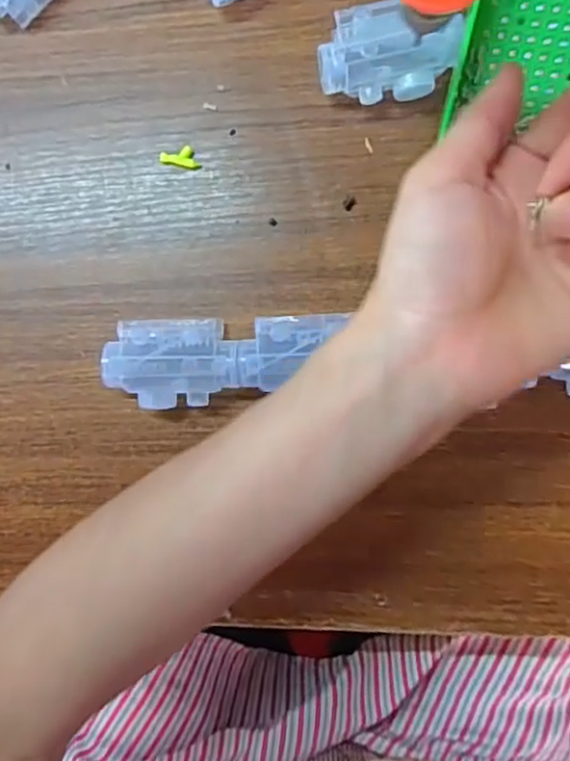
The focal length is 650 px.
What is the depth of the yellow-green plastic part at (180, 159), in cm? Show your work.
Endpoints: (159, 162), (198, 162)
Actual span: about 2.1 cm
Span in pixels = 198 - 159 = 39 px
Depth = focal length * actual span / span in pixels = 650 * 2.1 / 39 = 35.0 cm
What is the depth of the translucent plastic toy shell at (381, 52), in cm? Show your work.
Endpoints: (316, 52), (458, 52)
Actual span: about 7.1 cm
Span in pixels = 458 - 316 = 142 px
Depth = focal length * actual span / span in pixels = 650 * 7.1 / 142 = 32.5 cm
